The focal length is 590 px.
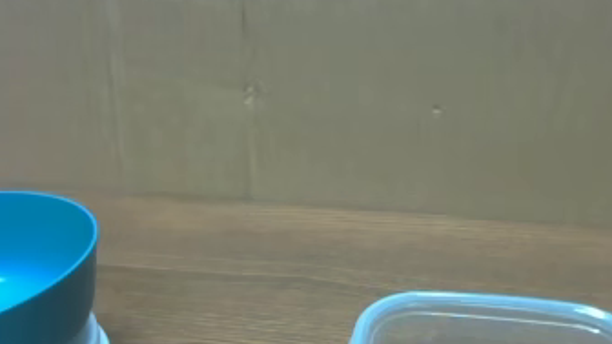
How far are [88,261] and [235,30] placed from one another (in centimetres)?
33.8

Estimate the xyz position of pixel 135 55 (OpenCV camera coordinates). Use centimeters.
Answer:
(-17.1, -11.7, 62.9)

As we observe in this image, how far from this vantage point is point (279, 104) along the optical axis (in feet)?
2.023

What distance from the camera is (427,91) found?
584mm

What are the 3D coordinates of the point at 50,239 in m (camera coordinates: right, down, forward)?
(-0.167, 0.045, 0.399)

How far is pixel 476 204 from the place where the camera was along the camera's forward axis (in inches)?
24.02

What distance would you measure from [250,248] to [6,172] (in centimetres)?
33.6

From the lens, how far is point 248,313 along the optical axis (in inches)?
17.62

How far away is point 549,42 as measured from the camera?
0.548 m

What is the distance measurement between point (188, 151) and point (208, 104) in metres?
0.058

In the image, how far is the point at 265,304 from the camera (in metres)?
0.461

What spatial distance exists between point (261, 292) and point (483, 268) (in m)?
0.197

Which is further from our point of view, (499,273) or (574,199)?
(574,199)

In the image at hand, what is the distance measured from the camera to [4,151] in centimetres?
69.6

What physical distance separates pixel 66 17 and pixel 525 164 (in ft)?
1.600

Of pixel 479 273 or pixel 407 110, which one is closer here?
pixel 479 273

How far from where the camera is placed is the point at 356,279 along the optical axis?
0.496m

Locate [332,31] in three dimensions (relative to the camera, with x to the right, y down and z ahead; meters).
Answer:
(0.027, -0.134, 0.583)

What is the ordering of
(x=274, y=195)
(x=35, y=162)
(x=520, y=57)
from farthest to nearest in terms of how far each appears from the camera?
1. (x=35, y=162)
2. (x=274, y=195)
3. (x=520, y=57)

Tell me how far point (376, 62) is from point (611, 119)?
0.235 m

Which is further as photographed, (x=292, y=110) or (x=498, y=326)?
(x=292, y=110)

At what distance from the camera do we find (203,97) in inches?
24.79

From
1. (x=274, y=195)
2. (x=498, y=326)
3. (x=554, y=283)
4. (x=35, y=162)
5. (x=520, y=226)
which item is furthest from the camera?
(x=35, y=162)
